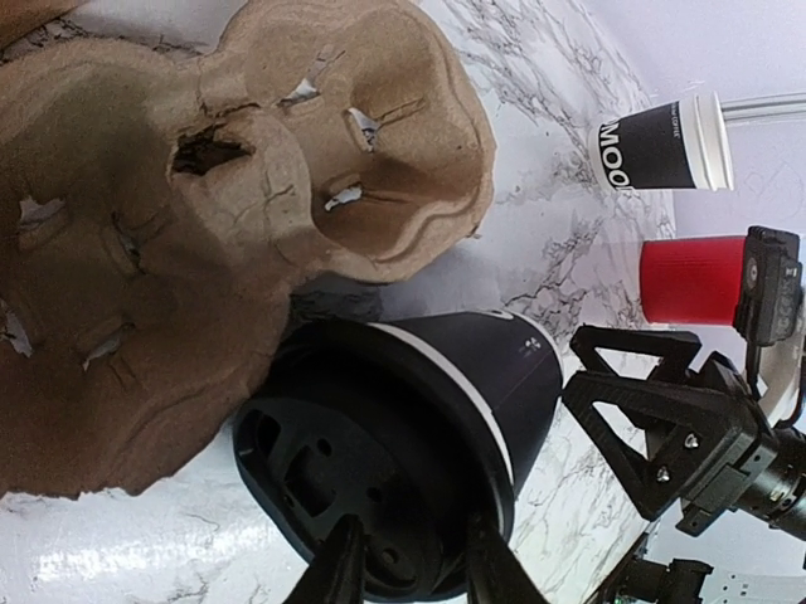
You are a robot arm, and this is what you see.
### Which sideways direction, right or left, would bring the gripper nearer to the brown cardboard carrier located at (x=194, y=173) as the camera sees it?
left

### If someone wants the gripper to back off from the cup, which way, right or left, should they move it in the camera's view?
left

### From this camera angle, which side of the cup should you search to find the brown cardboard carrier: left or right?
left

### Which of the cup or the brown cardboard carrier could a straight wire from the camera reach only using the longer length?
the cup

